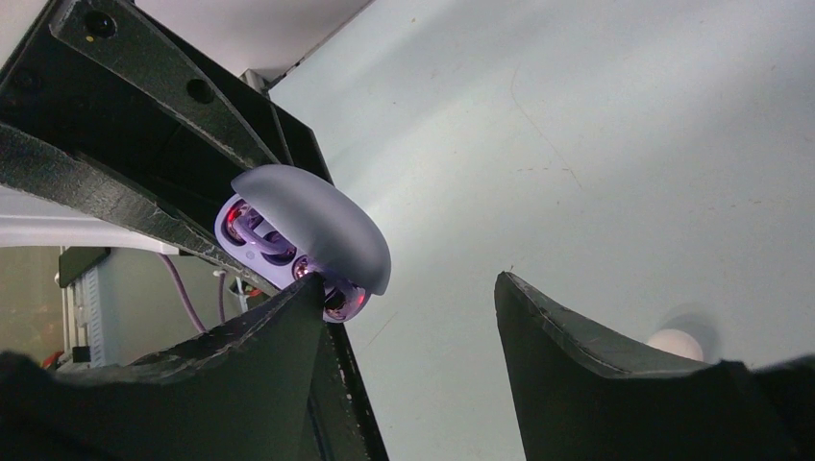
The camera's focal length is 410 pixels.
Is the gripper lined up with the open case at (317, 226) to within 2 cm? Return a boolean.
false
